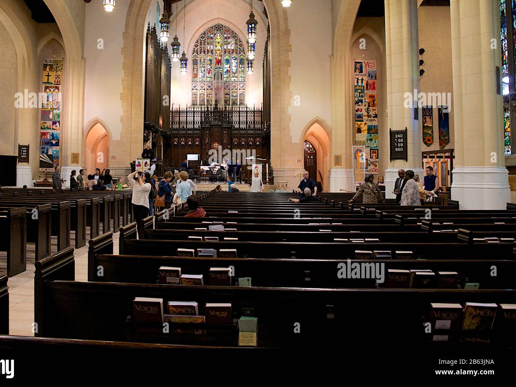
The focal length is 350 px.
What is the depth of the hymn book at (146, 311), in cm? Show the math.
Edges: (133, 310), (163, 310)
True size: about 14.3 cm
Size in pixels = 163 - 133 = 30 px
Distance from the camera = focal length * true size / size in pixels = 350 * 14.3 / 30 = 166.8 cm
